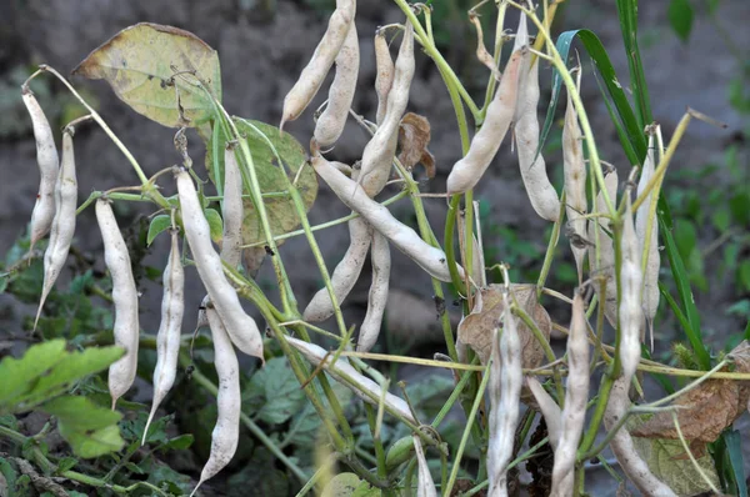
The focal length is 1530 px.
Q1. Camera-to-bean plant leaf located at x=158, y=73 range? I need it in m.
A1. Estimated at 0.84 metres.

Q2. Quick sanity check: the curved bean pod located at x=168, y=330 more than 0.3 metres out from the camera?
A2. Yep

Q3. How far back from the lens is the point at x=108, y=55? I need it in m.
A3. It's roughly 0.82 metres from the lens.

Q4. Let me check the distance from the bean plant leaf located at x=158, y=73 to the dried brown leaf located at x=491, y=321. I need it in m.
A4. Straight line: 0.23 metres.

Q5. The dried brown leaf located at x=491, y=321 is how far from the camera? I need it in m.
A5. It's roughly 0.78 metres from the lens.

